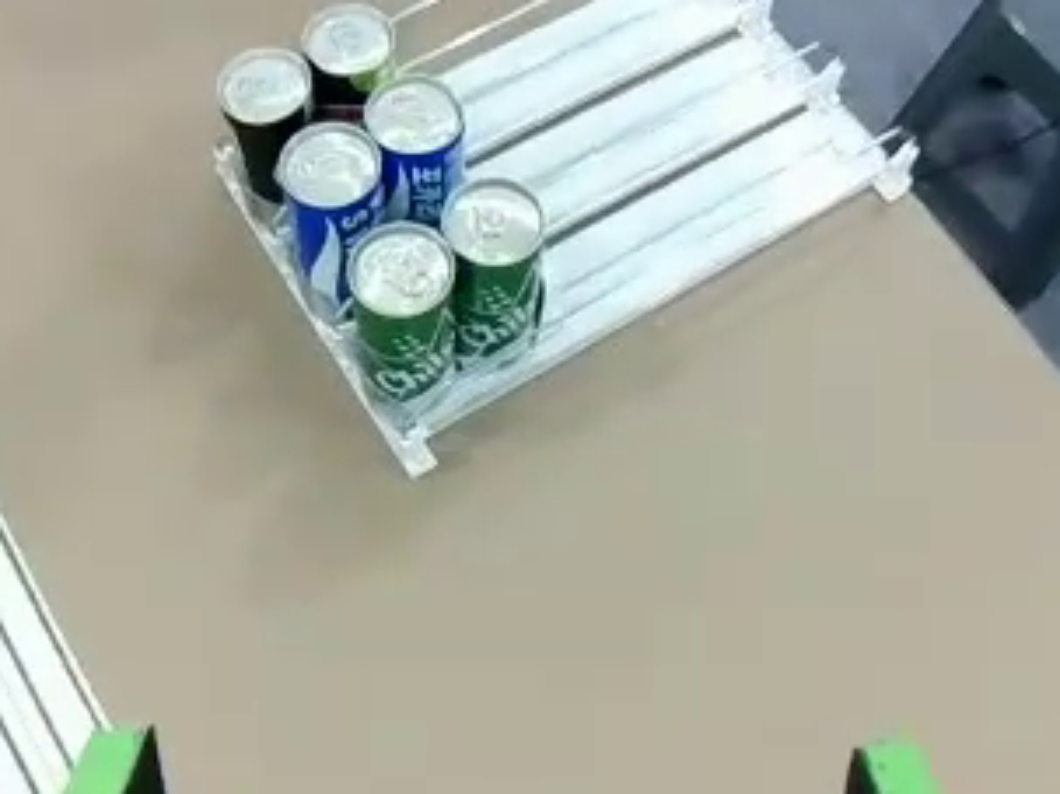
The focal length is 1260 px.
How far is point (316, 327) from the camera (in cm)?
74.8
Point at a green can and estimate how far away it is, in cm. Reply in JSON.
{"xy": [495, 218], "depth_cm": 61.7}
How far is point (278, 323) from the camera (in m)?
0.749
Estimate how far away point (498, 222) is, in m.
0.616
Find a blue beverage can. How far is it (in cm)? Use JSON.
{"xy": [330, 166], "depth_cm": 62.5}
